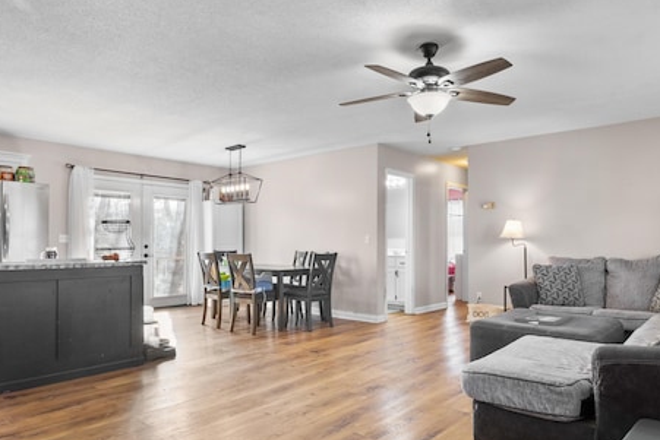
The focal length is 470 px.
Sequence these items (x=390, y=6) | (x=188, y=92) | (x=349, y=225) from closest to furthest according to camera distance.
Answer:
(x=390, y=6) → (x=188, y=92) → (x=349, y=225)

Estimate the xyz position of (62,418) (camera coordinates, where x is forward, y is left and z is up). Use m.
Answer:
(2.91, 1.62, -1.22)

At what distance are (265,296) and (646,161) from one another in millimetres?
4672

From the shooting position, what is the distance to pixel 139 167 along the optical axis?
7.59m

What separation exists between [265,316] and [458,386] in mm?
3862

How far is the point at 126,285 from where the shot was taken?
4.12 m

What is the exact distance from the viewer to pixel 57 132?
6075mm

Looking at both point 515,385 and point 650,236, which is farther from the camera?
point 650,236

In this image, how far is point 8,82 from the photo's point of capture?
4.26 m

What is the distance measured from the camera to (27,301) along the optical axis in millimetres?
3590

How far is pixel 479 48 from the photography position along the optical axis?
11.0ft

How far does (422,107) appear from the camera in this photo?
3.33 metres

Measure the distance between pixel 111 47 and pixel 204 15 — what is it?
2.92ft

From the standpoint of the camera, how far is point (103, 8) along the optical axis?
9.60 ft

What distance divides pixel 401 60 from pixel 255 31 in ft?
3.57

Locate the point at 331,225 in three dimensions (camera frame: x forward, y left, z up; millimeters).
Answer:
(7090, -38, -101)

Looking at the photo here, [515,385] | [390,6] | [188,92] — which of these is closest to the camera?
[515,385]

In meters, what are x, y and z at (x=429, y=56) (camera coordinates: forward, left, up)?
(3.29, -0.69, 1.12)

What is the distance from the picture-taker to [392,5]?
2.77 metres

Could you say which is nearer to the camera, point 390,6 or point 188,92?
point 390,6

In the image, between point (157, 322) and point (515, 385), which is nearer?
point (515, 385)

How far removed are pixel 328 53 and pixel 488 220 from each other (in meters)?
3.68

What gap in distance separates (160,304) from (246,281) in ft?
9.24
